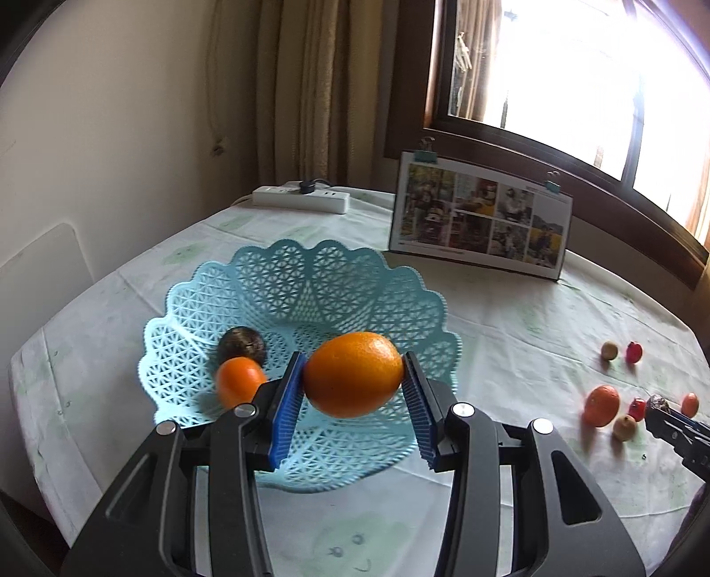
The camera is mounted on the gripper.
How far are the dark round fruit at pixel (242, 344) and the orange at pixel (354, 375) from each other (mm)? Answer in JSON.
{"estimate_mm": 118}
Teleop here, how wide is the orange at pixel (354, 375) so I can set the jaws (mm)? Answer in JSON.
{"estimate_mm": 42}
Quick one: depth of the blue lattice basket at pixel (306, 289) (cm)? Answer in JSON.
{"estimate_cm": 25.6}
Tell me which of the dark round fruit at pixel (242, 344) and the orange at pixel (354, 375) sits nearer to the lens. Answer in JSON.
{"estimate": "orange"}
